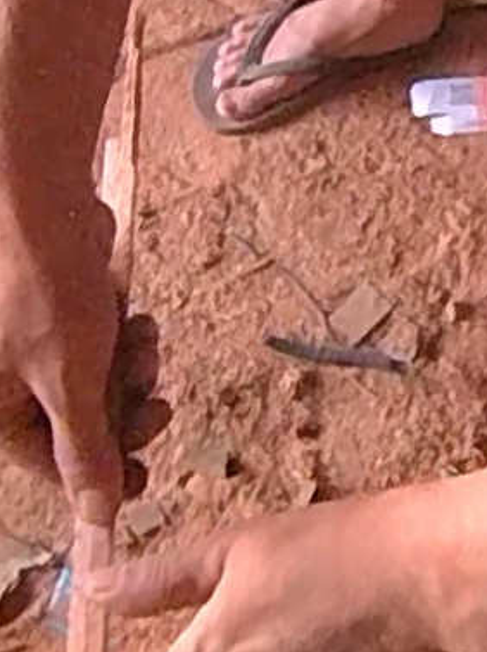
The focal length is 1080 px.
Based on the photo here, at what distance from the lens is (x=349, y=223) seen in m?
1.044

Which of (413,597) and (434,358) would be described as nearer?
(413,597)

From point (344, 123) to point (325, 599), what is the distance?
746 millimetres

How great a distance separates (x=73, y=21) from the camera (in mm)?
401

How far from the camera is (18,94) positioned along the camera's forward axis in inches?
15.44

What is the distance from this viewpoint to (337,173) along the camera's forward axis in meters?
1.060

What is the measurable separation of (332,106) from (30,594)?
1.770 ft

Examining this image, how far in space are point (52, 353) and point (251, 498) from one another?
22.98 inches

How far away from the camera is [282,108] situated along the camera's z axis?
1069 millimetres

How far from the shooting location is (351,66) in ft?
3.551

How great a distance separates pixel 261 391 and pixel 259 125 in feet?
0.885

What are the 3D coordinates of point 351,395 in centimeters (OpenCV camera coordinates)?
(9.7, 6.1, 99.6)

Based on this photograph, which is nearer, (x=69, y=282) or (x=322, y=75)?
(x=69, y=282)

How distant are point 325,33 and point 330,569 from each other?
28.88 inches

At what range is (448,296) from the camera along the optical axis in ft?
3.339

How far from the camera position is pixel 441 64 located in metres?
1.097

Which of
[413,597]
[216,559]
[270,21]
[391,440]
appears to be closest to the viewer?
[413,597]

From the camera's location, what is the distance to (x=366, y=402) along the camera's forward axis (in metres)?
0.994

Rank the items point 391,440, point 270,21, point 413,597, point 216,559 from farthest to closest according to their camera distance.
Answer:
1. point 270,21
2. point 391,440
3. point 216,559
4. point 413,597

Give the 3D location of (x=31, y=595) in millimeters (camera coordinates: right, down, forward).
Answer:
(-184, 231, 964)

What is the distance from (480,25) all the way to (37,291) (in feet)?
2.747

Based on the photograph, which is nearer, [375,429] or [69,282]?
[69,282]

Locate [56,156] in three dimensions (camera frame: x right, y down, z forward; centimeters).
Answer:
(-7.2, -6.5, 41.0)
